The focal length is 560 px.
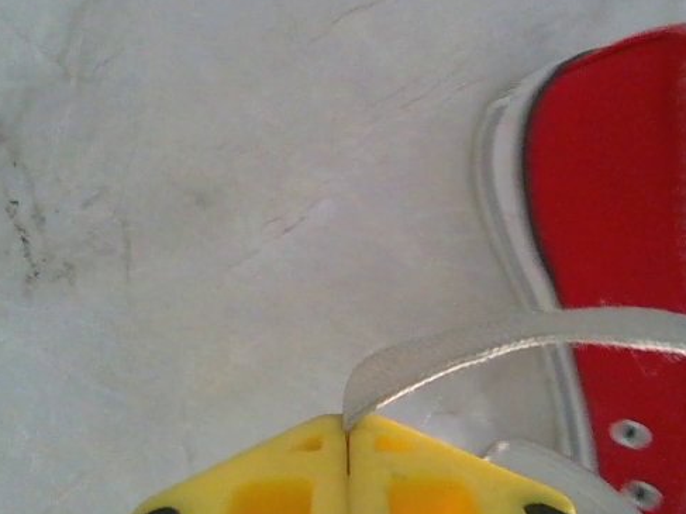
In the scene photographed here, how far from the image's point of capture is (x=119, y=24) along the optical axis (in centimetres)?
14.4

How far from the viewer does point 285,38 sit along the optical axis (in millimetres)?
157

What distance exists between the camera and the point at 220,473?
72mm

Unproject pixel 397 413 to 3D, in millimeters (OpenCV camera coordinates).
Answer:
(17, 49, 176)

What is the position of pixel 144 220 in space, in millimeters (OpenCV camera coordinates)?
(-54, -10, 149)

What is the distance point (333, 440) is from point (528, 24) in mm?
156

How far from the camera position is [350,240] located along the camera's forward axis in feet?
0.546

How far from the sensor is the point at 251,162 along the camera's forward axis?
6.16 inches

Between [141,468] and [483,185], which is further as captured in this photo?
[483,185]

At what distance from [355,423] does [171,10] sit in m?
0.121

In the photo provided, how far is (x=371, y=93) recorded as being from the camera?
0.165m

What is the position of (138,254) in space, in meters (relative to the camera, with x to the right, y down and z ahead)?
(-0.055, -0.001, 0.149)

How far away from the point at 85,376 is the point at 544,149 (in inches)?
5.37

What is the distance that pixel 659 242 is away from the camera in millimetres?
131

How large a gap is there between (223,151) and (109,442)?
0.280ft

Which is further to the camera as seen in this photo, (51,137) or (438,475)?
(51,137)

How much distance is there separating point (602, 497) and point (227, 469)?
0.445 feet

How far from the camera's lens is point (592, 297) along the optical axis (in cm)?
14.6

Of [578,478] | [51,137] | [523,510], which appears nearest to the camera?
[523,510]

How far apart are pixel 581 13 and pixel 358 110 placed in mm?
89

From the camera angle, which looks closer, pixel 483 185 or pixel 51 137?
pixel 51 137

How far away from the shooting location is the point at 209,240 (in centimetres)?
15.5

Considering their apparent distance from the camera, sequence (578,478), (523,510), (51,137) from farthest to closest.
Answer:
(578,478)
(51,137)
(523,510)
